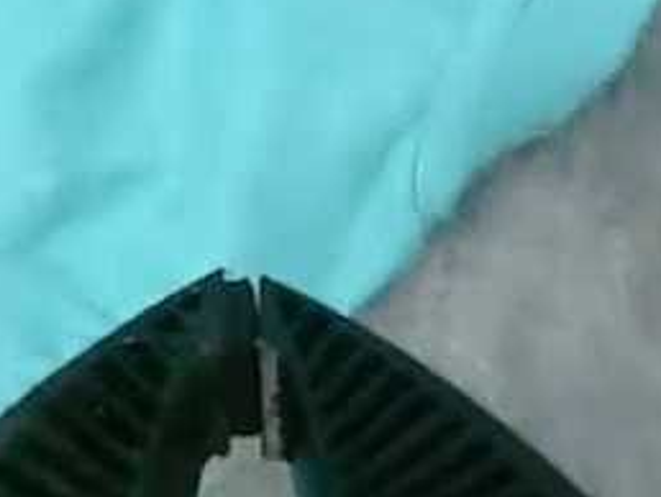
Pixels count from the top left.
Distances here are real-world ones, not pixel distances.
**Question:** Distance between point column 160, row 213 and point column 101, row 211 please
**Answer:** about 10 millimeters

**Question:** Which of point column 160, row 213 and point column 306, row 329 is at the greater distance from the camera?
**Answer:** point column 160, row 213

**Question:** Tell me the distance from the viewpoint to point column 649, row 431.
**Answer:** about 242 millimeters

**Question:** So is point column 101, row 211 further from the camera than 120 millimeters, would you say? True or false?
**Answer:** true

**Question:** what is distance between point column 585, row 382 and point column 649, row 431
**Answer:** about 19 millimeters

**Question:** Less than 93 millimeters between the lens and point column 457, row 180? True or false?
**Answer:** false

